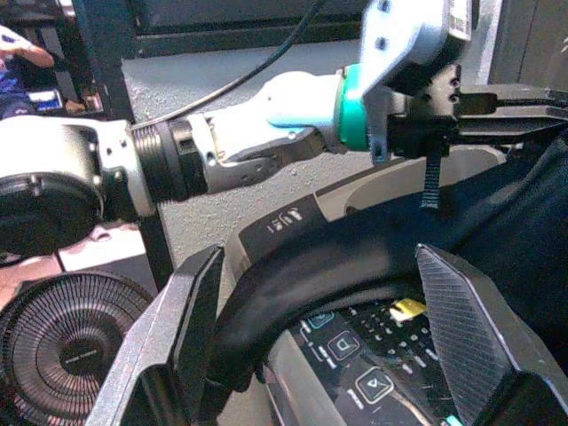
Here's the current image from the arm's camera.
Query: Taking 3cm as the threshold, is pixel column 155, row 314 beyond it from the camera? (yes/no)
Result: yes
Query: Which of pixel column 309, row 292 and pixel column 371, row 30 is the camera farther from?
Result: pixel column 309, row 292
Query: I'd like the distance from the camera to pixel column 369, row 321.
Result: approximately 24.4cm
